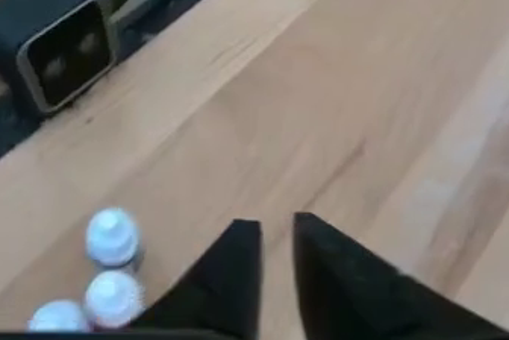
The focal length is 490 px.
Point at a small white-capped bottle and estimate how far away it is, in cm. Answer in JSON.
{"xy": [61, 316], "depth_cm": 14.5}
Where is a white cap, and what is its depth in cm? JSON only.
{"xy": [114, 293], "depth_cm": 14.9}
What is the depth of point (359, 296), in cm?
6.8
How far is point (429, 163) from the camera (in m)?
0.236
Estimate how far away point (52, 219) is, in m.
0.201
